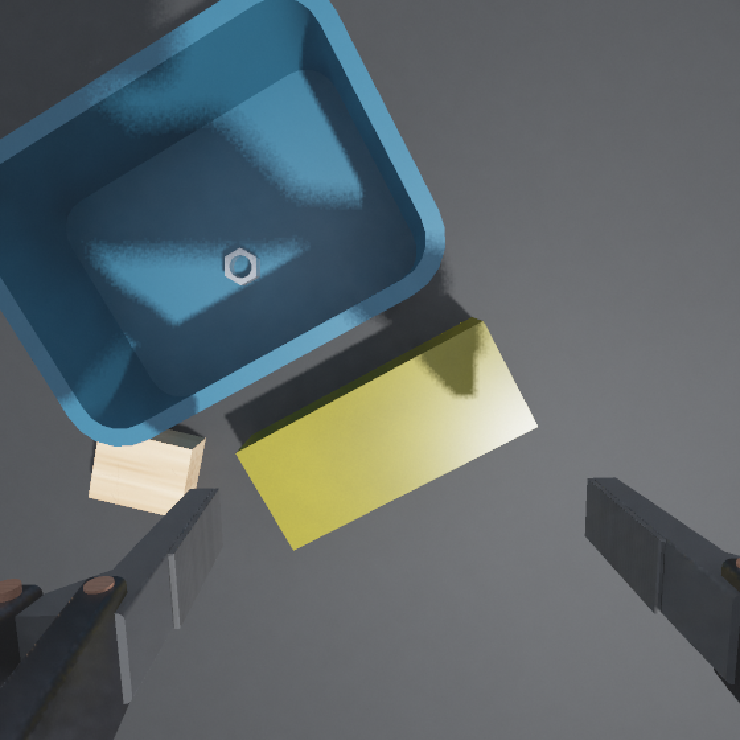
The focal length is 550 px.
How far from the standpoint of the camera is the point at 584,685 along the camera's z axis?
25.3cm

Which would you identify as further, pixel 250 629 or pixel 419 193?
pixel 250 629

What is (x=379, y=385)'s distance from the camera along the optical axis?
0.679 ft

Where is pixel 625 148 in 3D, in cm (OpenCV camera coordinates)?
(10.1, -8.8, 21.7)

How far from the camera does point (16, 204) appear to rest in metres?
0.193

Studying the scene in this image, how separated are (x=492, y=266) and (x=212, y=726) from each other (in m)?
0.250

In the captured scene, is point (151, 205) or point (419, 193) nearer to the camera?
point (419, 193)

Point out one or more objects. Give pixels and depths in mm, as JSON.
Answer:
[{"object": "block", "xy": [386, 434], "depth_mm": 210}, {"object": "nut", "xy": [231, 262], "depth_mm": 221}, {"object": "bin", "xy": [197, 192], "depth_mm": 222}]

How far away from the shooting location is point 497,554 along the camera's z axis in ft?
0.801

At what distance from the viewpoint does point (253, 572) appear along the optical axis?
24.9 centimetres

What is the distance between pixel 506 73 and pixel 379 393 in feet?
0.441

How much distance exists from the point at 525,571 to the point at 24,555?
0.228 meters

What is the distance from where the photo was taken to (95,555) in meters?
0.250

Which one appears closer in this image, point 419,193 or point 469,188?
point 419,193

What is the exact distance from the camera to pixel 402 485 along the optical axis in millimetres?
213

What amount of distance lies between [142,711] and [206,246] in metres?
0.221

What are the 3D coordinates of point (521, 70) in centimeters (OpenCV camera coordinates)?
(5.9, -11.7, 21.4)

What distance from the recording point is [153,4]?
0.214m
